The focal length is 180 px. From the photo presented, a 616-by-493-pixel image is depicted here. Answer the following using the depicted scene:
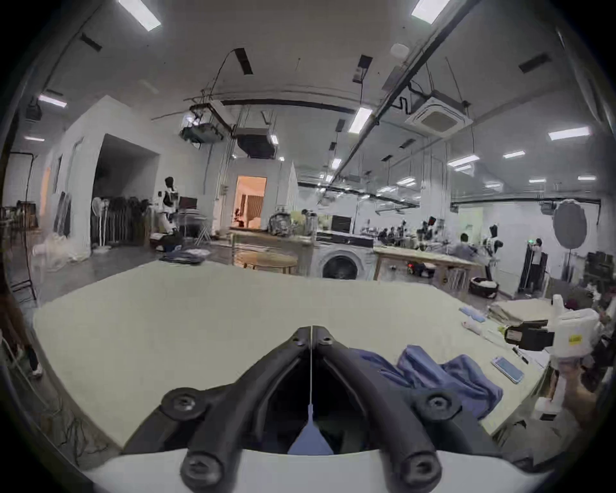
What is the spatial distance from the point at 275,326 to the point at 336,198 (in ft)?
28.571

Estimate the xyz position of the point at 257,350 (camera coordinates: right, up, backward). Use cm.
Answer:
(-13.9, -28.4, -44.1)

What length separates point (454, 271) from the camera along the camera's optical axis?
334.0 cm

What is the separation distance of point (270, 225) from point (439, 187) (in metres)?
6.967

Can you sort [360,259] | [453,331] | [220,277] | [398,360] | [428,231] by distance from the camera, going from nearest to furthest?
[398,360], [453,331], [220,277], [360,259], [428,231]

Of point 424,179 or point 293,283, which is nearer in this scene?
point 293,283

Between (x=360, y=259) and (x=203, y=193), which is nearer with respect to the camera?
(x=360, y=259)

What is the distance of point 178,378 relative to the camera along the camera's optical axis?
0.267 meters

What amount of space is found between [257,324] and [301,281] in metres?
0.556

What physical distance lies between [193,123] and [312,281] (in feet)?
20.383

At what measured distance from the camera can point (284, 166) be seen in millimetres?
6374

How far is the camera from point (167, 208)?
3.025m

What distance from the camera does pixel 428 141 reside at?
572.3 centimetres

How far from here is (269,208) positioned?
654.0 centimetres

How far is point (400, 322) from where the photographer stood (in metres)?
0.677

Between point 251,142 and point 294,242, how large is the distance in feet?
16.086

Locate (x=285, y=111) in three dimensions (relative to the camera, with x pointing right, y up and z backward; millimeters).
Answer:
(-903, 5335, -5877)

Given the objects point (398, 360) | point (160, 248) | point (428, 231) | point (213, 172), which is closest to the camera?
point (398, 360)

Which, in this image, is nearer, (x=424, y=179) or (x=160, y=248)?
(x=160, y=248)

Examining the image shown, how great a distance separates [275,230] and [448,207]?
7.140 metres

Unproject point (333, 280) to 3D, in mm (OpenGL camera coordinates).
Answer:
(173, -227, -1221)

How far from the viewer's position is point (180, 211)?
4634 millimetres

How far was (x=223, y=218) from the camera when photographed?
21.058 ft
